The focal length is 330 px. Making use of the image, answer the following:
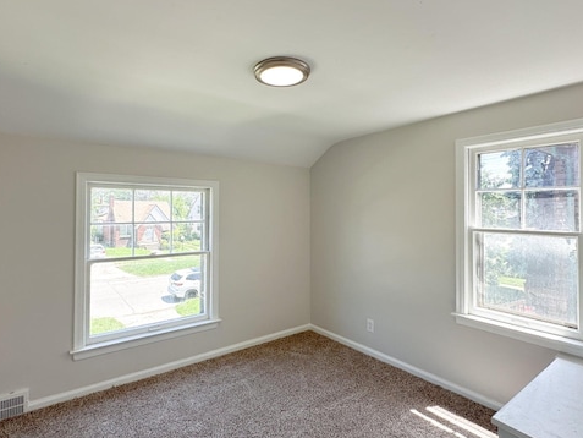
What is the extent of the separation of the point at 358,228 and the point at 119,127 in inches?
94.7

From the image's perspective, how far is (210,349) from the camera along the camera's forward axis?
131 inches

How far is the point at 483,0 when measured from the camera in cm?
125

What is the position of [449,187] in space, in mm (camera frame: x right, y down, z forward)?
(1275, -263, 2784)

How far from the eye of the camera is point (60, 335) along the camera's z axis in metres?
2.52

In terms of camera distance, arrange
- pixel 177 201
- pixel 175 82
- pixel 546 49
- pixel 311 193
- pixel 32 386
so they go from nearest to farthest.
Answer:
1. pixel 546 49
2. pixel 175 82
3. pixel 32 386
4. pixel 177 201
5. pixel 311 193

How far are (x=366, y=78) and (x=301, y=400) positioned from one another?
2344mm

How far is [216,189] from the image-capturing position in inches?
131

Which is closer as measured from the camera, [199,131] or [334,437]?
[334,437]

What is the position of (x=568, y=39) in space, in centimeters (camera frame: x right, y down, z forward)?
(126, -82, 156)

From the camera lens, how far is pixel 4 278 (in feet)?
7.49

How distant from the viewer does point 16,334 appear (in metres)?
2.34

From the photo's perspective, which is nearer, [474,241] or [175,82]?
[175,82]

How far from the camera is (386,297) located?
3.28 metres

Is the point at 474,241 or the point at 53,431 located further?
the point at 474,241

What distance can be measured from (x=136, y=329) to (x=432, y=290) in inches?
102

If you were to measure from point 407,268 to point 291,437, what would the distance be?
1674mm

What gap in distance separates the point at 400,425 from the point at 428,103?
7.37ft

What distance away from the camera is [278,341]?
3.76 metres

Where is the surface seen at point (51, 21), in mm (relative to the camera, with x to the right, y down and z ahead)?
(-981, -810, 1285)

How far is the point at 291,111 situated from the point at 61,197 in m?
1.91

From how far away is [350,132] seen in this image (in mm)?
3318

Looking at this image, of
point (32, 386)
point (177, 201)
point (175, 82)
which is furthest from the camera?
point (177, 201)
